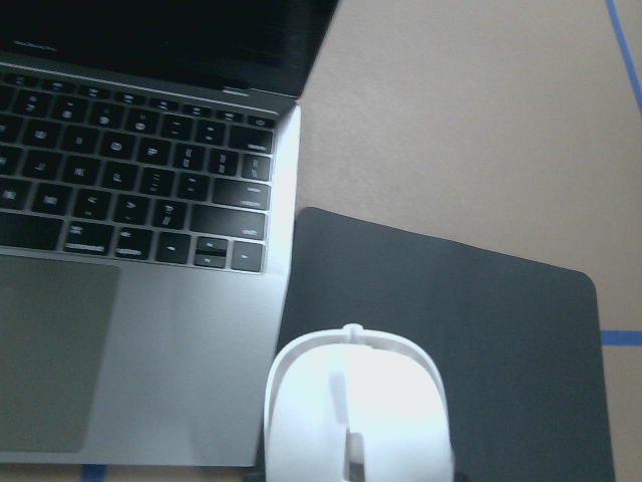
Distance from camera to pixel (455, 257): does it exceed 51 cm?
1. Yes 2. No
2
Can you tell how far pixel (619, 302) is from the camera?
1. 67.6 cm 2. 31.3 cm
2
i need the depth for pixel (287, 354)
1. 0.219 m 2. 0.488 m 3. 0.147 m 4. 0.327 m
1
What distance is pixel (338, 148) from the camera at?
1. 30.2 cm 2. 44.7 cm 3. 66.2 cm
1
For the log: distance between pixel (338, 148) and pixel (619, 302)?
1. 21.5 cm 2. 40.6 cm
1
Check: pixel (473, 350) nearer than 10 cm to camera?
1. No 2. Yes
1
